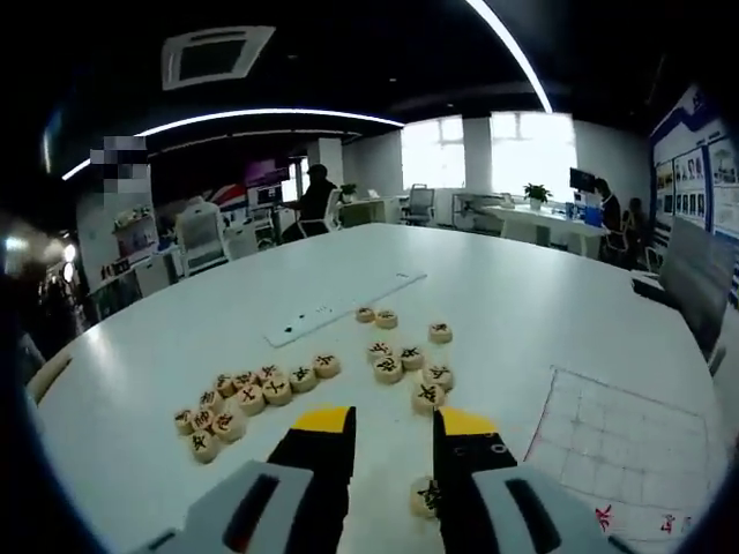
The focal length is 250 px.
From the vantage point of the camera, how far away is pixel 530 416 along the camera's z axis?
0.156 m

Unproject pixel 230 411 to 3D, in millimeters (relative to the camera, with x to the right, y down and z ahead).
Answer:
(-135, 98, 163)

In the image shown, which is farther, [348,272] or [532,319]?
[348,272]

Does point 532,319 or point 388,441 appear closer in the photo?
point 388,441

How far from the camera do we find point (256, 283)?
47.8cm

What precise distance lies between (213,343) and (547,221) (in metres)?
2.230

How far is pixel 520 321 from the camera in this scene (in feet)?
0.930

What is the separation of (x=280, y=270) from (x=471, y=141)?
16.590ft

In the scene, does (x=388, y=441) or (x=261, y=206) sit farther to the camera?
(x=261, y=206)

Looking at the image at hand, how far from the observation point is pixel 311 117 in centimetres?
385.1

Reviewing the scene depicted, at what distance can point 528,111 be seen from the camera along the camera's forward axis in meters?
2.904

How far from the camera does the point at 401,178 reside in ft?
17.656

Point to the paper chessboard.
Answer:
[612, 450]

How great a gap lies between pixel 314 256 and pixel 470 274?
1.336 ft

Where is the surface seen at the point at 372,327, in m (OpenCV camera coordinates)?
(-0.017, 0.035, 0.299)

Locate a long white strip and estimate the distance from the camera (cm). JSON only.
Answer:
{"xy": [346, 306], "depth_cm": 35.3}

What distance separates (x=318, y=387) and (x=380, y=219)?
12.764 feet

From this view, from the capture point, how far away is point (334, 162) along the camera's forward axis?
5562 mm

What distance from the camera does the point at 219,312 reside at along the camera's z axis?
14.22 inches
